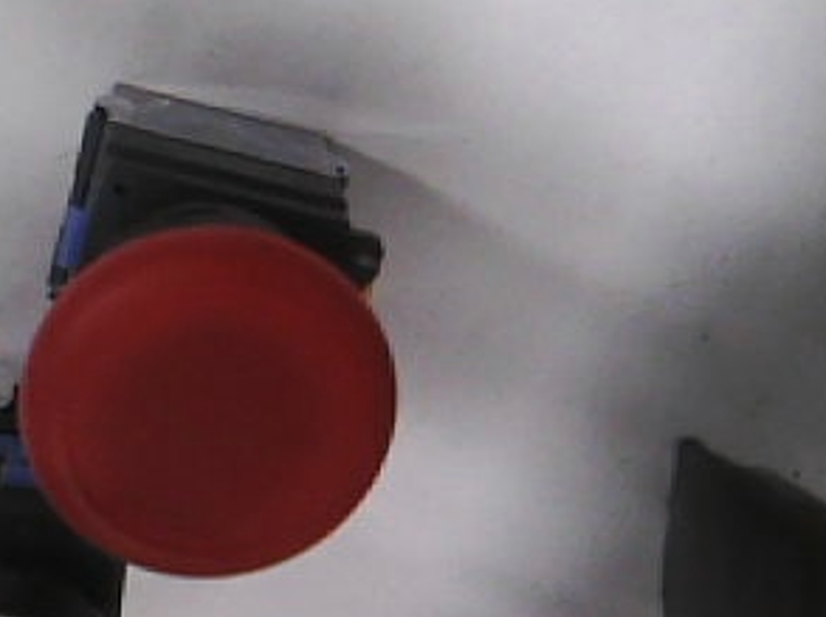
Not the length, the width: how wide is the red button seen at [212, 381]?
3.8 centimetres
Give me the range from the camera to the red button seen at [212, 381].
13.8 centimetres
